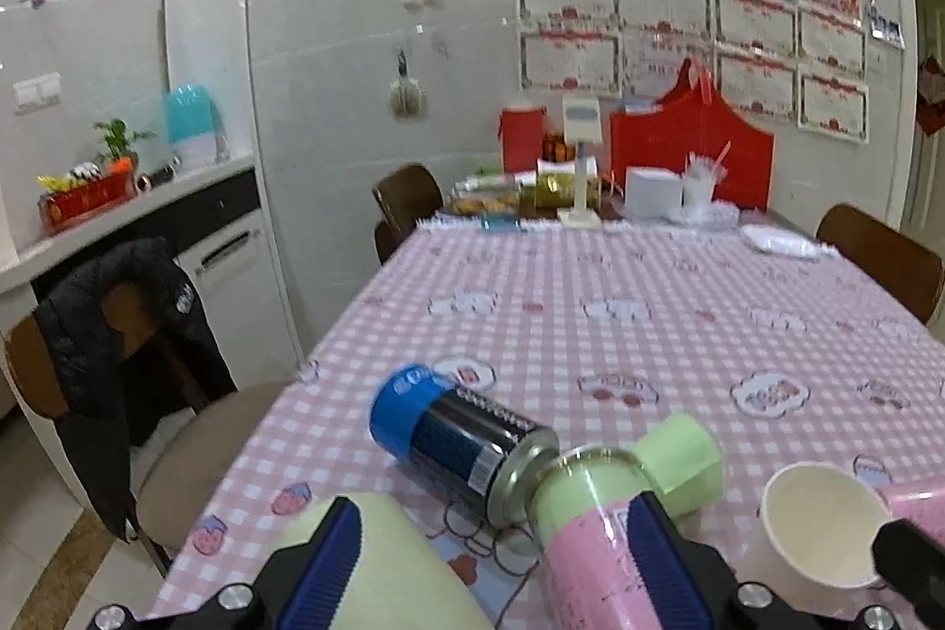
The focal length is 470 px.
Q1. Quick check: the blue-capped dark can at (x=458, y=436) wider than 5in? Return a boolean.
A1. False

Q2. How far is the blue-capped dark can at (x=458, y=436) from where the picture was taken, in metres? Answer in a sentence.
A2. From the lens, the blue-capped dark can at (x=458, y=436) is about 0.258m away.

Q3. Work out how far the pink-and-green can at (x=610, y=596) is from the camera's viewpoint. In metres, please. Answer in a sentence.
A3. Relative to the camera, the pink-and-green can at (x=610, y=596) sits at a depth of 0.170m.

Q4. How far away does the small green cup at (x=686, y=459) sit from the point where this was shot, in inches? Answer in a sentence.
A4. From where the picture was taken, the small green cup at (x=686, y=459) is about 9.7in away.

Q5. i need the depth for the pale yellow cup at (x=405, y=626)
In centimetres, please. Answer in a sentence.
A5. Measured from the camera, the pale yellow cup at (x=405, y=626) is 15.5cm away.

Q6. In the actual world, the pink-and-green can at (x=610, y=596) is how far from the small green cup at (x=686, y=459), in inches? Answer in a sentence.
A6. The distance from the pink-and-green can at (x=610, y=596) to the small green cup at (x=686, y=459) is 4.2in.

